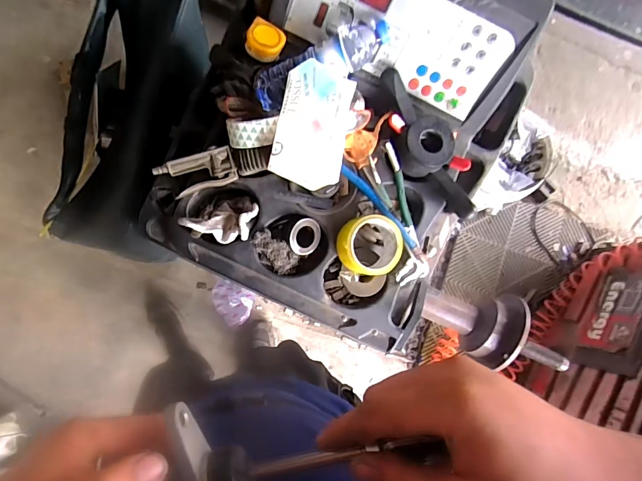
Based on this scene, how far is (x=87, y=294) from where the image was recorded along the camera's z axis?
1.245 metres

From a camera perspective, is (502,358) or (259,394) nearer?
(259,394)

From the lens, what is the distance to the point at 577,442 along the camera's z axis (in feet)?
0.672

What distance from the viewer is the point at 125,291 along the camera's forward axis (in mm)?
1277

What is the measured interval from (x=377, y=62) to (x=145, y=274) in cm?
100.6

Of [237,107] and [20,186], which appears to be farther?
[20,186]

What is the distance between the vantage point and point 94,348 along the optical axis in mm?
1214

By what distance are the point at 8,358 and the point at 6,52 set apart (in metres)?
1.038

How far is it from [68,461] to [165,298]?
45.35 inches

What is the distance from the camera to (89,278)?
1.255m

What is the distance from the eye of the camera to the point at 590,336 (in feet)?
4.266

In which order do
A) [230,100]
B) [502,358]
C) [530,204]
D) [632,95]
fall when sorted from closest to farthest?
[230,100] → [502,358] → [530,204] → [632,95]

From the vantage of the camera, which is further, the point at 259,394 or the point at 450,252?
the point at 450,252

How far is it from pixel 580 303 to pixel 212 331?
1233 mm

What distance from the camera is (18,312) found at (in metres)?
1.158

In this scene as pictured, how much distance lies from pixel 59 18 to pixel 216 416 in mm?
1620

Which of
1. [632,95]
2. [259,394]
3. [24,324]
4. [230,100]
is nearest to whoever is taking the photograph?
[259,394]

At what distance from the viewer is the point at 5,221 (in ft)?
4.113

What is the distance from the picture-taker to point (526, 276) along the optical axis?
151.7 centimetres

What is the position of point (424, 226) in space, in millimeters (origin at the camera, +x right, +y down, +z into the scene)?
(167, -21, 686)

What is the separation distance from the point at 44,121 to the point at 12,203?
30.1cm

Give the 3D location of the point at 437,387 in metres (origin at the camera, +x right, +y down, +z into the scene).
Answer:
(0.061, 0.079, 0.214)

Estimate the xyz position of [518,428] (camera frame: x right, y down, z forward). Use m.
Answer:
(0.096, 0.093, 0.201)
